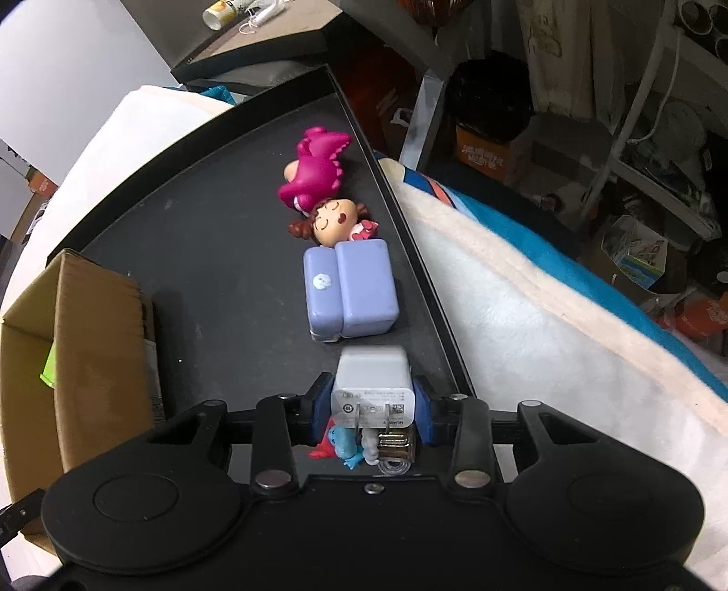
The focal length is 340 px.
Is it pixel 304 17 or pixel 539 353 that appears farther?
pixel 304 17

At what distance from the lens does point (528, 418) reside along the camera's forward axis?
0.257 ft

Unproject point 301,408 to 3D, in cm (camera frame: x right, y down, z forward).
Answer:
(-2.2, 3.3, 9.7)

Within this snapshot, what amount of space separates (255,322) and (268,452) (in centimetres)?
15.4

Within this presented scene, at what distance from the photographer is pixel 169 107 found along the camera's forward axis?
35.6cm

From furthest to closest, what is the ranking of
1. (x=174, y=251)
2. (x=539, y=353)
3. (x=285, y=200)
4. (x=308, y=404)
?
1. (x=174, y=251)
2. (x=285, y=200)
3. (x=539, y=353)
4. (x=308, y=404)

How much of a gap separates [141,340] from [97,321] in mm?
38

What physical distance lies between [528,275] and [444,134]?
0.478 meters

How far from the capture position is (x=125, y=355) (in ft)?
0.555

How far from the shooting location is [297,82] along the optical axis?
0.771 ft

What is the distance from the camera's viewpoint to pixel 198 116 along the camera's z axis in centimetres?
31.5

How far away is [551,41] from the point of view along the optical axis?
290 millimetres

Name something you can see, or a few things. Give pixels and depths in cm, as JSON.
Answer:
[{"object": "black tray", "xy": [204, 237], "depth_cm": 24.0}, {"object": "white charger", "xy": [371, 385], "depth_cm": 12.4}]

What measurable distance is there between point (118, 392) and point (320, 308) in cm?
13.7

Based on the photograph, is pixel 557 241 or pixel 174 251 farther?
pixel 557 241

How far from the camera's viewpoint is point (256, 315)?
0.686 feet

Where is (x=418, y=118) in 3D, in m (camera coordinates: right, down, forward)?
(0.075, -0.303, 0.507)

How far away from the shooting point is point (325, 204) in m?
0.191
